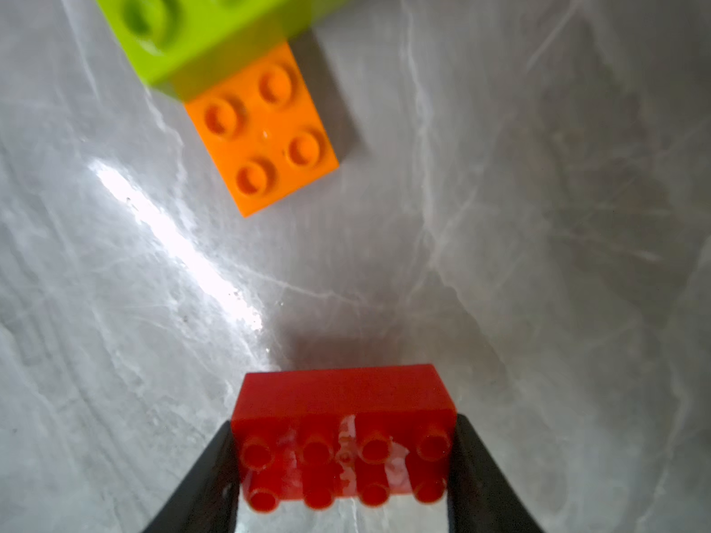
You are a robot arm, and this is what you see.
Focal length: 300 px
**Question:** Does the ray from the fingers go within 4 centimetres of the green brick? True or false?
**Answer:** False.

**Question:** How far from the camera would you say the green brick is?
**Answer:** I'd estimate 6.2 centimetres.

